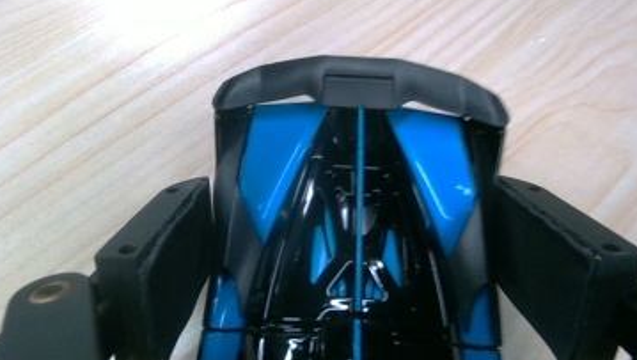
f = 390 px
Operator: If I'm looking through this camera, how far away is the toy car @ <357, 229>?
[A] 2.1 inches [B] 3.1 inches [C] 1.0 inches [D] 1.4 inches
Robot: B
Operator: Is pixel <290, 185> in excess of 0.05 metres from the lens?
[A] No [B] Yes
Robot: B
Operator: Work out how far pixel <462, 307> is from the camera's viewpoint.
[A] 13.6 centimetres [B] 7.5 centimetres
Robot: B
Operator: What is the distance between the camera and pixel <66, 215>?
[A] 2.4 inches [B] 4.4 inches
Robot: B
